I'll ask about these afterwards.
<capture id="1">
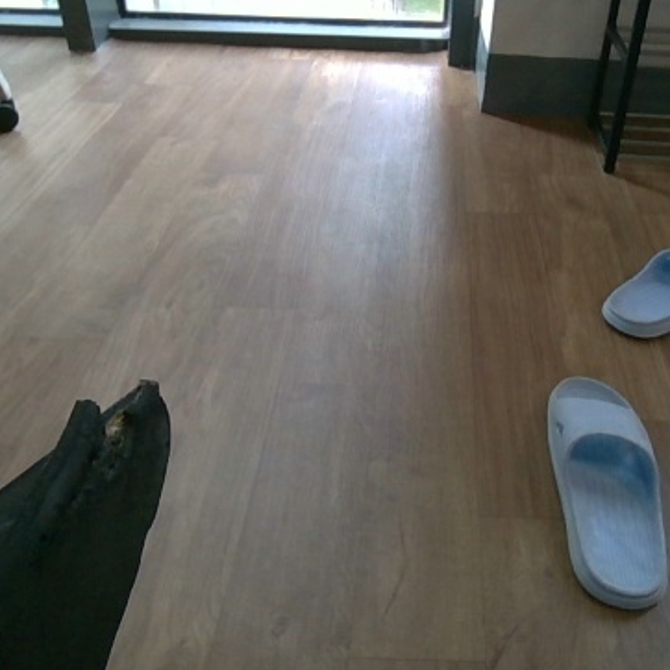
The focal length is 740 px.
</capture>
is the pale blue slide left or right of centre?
right
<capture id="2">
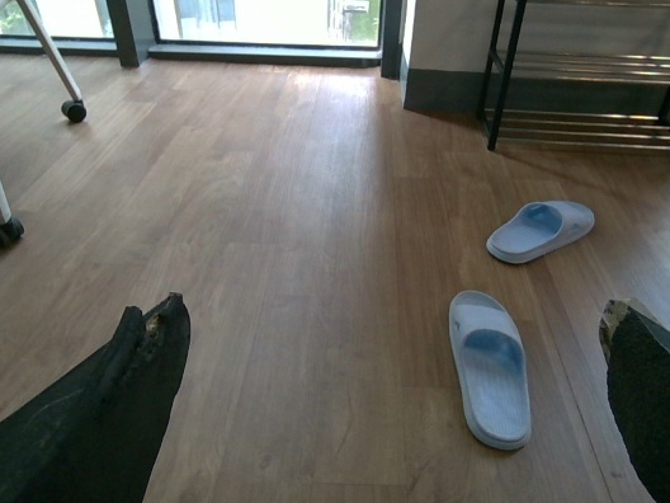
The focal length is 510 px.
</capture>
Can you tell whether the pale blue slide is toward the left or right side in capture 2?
right
